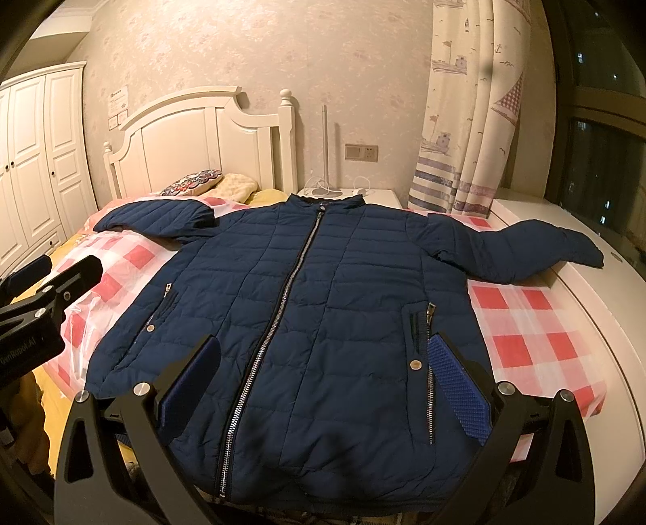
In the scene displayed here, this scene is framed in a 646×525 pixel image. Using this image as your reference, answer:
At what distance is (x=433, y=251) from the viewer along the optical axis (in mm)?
411

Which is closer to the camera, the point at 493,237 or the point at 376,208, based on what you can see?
the point at 493,237

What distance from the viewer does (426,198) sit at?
0.957 m

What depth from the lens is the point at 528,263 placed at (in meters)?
0.357

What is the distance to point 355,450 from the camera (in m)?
0.169

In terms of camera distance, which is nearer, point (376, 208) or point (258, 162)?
point (376, 208)

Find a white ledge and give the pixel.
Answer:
[592,296]

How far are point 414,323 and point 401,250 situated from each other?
0.177 meters

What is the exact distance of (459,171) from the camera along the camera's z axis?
28.41 inches

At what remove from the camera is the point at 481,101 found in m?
0.461

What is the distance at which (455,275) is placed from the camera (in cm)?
36.3

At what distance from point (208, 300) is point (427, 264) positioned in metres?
0.346

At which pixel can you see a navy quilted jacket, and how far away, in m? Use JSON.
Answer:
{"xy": [323, 291], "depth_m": 0.344}

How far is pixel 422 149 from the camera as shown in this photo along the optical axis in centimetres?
91.7

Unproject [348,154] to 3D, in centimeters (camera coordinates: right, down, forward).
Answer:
(12.6, -59.7, 121.3)

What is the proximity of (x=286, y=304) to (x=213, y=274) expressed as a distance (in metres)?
0.148

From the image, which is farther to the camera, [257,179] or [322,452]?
[257,179]

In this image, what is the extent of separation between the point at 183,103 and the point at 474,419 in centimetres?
165.5

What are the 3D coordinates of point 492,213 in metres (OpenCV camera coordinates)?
(0.489, -0.160, 0.596)
